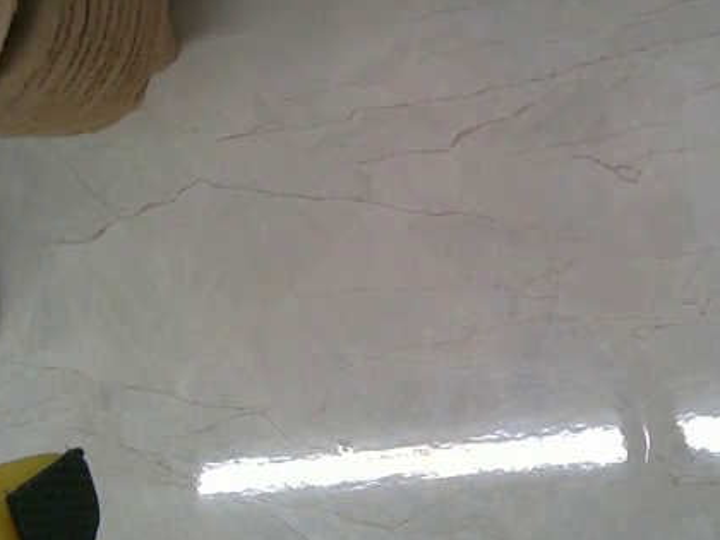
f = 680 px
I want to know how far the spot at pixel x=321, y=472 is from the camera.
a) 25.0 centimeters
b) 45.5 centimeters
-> a
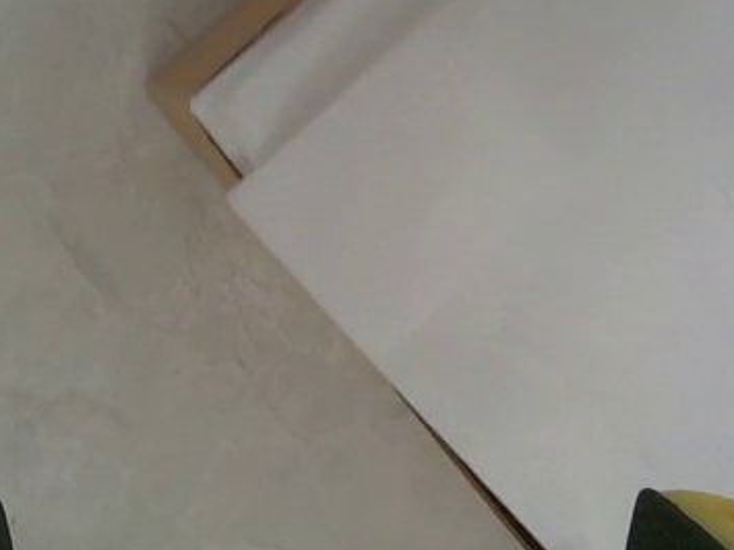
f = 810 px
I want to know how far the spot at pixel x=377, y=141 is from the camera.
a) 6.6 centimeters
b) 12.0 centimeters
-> b
